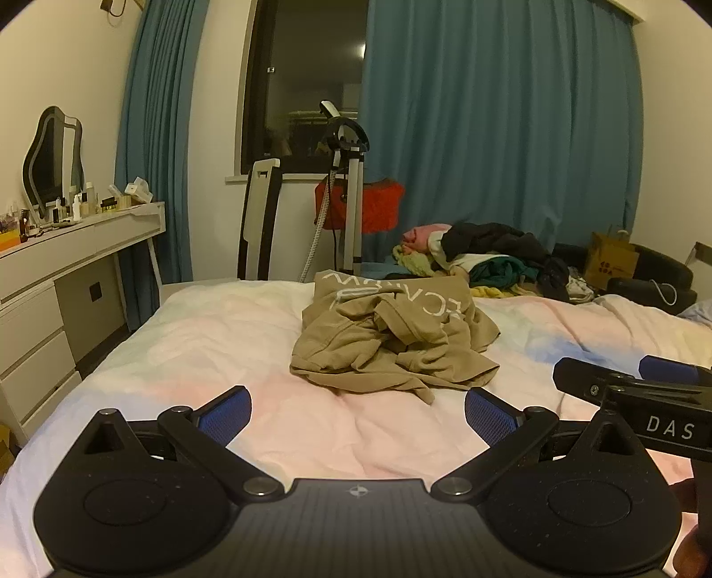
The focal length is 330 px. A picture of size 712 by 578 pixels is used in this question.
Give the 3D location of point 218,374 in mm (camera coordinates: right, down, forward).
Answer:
(-180, 85, 397)

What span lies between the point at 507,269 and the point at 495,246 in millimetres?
107

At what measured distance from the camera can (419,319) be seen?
1.494 feet

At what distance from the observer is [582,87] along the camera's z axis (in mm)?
1151

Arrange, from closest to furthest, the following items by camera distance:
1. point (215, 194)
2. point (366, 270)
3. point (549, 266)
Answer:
point (549, 266) → point (366, 270) → point (215, 194)

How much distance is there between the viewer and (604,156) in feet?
4.19

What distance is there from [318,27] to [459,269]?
5.364ft

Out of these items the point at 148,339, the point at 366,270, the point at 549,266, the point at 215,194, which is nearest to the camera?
the point at 148,339

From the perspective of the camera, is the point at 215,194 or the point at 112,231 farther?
the point at 215,194

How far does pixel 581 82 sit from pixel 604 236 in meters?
0.85

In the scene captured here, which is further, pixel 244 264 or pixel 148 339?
pixel 244 264

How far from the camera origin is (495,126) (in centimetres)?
133.8

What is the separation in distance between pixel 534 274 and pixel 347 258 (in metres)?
0.72

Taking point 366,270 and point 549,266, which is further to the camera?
point 366,270

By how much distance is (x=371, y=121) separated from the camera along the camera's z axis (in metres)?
1.38

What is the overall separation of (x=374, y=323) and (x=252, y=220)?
1072 millimetres

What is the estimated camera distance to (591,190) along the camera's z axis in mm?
1366

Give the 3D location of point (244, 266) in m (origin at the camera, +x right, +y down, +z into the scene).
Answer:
(-0.535, -0.195, 1.496)

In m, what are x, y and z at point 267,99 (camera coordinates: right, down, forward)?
(-0.541, -1.241, 1.640)

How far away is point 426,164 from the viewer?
4.788 feet

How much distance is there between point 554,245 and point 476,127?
28.17 inches

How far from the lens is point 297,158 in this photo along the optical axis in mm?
1685

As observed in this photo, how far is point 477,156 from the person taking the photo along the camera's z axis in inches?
56.11
